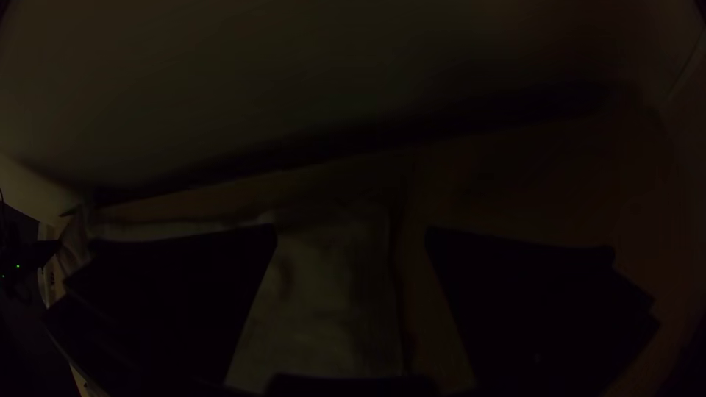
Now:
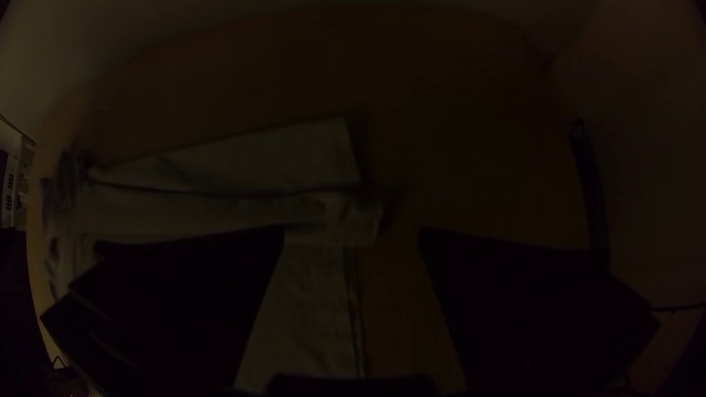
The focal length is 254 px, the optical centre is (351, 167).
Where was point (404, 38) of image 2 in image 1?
[550, 224]
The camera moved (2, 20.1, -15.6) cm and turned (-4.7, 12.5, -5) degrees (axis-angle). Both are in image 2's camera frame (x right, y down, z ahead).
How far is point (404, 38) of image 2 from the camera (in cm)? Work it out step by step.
Same point in image 1: (550, 224)
Lens distortion: too large to triangulate
Depth ~ 29.4 cm
